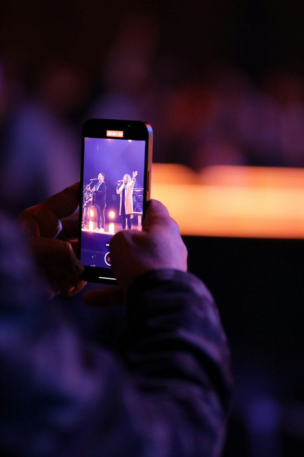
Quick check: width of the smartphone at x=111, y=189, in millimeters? That'd be about 65 mm.
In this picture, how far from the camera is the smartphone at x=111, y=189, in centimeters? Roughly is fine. Somewhere near 60 cm.
